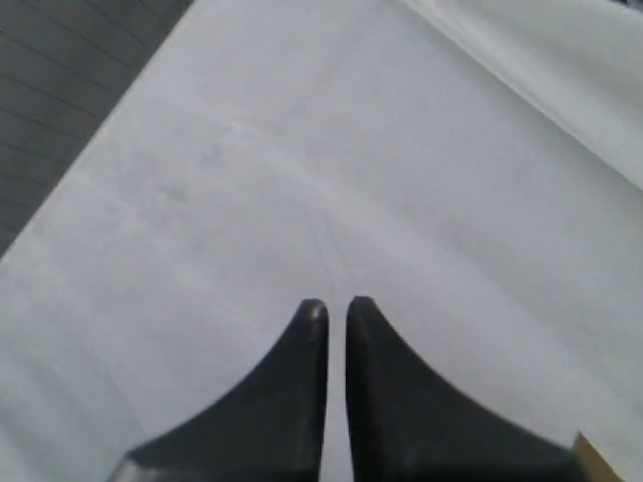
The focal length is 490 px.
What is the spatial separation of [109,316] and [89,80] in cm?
40.6

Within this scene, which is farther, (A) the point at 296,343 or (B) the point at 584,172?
(B) the point at 584,172

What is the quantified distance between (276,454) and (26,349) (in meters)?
0.706

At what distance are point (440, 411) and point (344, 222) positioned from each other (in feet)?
1.904

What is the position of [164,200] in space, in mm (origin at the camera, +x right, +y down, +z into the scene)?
(-204, -27, 649)

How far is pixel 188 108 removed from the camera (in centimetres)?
66.7

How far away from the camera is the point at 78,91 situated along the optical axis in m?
0.810

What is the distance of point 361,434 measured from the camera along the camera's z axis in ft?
0.290

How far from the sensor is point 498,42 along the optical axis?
2.083ft

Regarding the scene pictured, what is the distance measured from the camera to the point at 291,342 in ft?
0.304

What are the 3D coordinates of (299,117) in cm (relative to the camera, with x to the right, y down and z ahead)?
(-2.7, -13.5, 65.0)

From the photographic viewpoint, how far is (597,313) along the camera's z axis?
0.610 metres

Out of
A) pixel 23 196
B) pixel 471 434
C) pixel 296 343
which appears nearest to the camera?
pixel 471 434

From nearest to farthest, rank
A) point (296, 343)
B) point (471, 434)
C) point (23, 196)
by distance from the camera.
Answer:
point (471, 434), point (296, 343), point (23, 196)

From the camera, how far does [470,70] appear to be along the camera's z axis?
2.108 ft

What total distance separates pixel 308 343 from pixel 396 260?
56.6 cm

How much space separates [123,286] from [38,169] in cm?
33.6

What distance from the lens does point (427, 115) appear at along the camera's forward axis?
641 millimetres

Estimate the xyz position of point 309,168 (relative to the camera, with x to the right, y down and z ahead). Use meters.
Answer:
(-0.014, -0.068, 0.643)

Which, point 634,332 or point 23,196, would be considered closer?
point 634,332

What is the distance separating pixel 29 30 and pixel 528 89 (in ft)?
2.280

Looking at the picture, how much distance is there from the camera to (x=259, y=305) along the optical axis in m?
0.611

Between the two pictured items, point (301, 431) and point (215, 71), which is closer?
point (301, 431)
